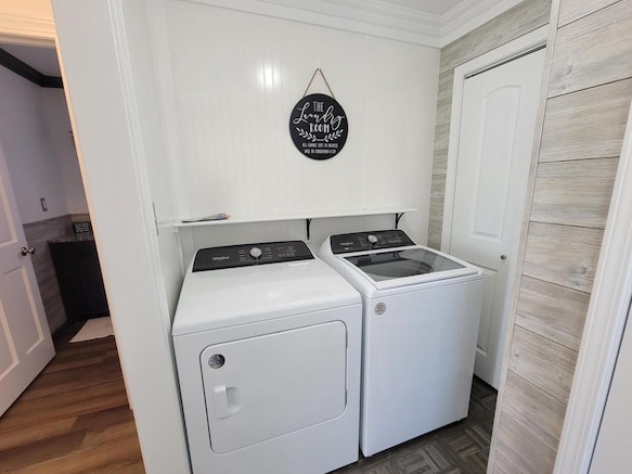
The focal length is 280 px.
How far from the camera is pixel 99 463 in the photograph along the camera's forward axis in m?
1.50

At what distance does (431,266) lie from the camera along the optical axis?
1.57 meters

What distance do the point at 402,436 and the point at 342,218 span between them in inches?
54.5

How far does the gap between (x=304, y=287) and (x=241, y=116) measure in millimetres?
1134

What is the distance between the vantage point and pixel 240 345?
3.62 feet

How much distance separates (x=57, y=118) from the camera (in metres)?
3.03

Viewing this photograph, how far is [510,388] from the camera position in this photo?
3.44 feet

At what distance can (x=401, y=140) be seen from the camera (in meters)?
2.09

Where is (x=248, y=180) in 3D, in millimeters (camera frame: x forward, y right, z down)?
(1819, -427, -360)

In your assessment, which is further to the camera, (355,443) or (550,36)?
(355,443)

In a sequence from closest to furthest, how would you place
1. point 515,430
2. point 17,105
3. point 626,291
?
point 626,291 → point 515,430 → point 17,105

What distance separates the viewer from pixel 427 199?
226 cm

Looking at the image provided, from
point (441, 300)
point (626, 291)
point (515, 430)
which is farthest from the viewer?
point (441, 300)

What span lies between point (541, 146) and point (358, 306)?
892 millimetres

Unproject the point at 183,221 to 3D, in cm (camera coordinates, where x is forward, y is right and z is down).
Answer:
(166, -77, -9)

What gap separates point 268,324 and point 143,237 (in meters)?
0.55

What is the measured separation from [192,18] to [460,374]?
8.09 ft

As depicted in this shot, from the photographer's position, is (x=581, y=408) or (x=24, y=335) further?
(x=24, y=335)

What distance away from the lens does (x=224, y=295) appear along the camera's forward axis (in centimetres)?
125

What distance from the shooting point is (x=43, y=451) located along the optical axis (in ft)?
5.18

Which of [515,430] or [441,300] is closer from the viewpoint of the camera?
[515,430]

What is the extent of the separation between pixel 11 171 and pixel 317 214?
261cm

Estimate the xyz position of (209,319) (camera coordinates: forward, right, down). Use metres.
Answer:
(1.07, -0.40, 0.31)
